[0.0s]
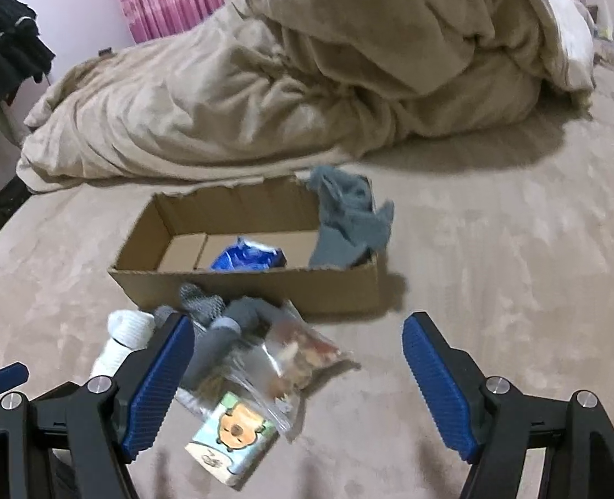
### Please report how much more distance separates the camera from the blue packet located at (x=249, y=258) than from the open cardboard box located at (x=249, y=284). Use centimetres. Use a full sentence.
Along the optical axis, the blue packet located at (x=249, y=258) is offset behind the open cardboard box located at (x=249, y=284) by 6.7 cm.

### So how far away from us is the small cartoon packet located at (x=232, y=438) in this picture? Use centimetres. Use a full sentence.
The picture puts the small cartoon packet located at (x=232, y=438) at a depth of 22.1 cm.

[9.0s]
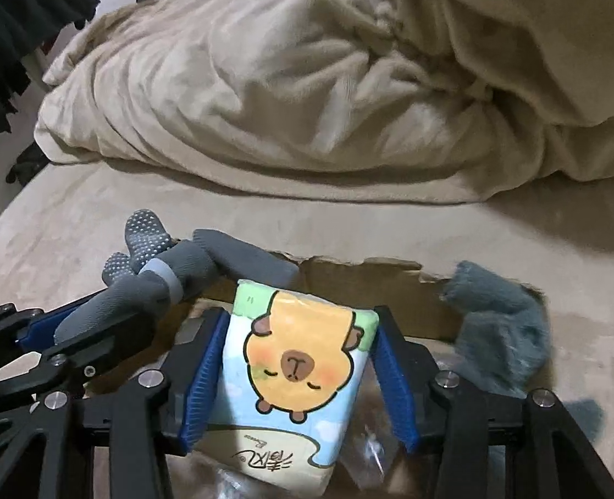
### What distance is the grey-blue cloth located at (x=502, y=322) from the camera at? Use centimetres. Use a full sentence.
The camera is separated from the grey-blue cloth located at (x=502, y=322) by 12.2 cm.

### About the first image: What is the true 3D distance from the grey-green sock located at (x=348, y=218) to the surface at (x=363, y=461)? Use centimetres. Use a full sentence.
The Euclidean distance from the grey-green sock located at (x=348, y=218) to the surface at (x=363, y=461) measures 19.3 cm.

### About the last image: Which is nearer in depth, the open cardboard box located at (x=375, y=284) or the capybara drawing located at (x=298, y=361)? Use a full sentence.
Of the open cardboard box located at (x=375, y=284) and the capybara drawing located at (x=298, y=361), the lower depth value goes to the capybara drawing.

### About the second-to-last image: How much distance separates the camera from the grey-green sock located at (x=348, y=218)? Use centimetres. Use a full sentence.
The grey-green sock located at (x=348, y=218) appears at a camera distance of 27.9 cm.

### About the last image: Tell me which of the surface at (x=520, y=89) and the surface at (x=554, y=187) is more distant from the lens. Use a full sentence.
From the camera's viewpoint, the farther of the surface at (x=520, y=89) and the surface at (x=554, y=187) is the surface at (x=554, y=187).

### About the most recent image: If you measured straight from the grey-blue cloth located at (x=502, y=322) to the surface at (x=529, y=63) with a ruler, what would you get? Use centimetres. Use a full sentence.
Measured in 3D, the distance from the grey-blue cloth located at (x=502, y=322) to the surface at (x=529, y=63) is 22.1 cm.

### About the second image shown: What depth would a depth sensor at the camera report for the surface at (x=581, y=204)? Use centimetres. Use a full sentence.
In camera coordinates, the surface at (x=581, y=204) has a depth of 26.0 cm.

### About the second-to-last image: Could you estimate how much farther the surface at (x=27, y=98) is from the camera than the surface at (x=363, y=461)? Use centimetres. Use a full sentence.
The depth of the surface at (x=27, y=98) exceeds that of the surface at (x=363, y=461) by 109.7 cm.

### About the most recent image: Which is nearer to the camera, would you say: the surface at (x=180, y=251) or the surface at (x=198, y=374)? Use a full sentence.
Looking at the surface at (x=180, y=251) and the surface at (x=198, y=374), what sits nearer the lens is the surface at (x=198, y=374).

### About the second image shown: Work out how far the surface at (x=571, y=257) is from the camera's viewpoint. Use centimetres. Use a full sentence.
The picture puts the surface at (x=571, y=257) at a depth of 22.9 cm.

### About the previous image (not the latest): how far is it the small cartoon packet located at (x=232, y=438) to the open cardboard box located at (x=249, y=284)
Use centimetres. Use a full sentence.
The distance from the small cartoon packet located at (x=232, y=438) to the open cardboard box located at (x=249, y=284) is 12.5 cm.

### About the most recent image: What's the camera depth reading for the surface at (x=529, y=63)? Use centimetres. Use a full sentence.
The z-distance from the camera to the surface at (x=529, y=63) is 20.1 cm.

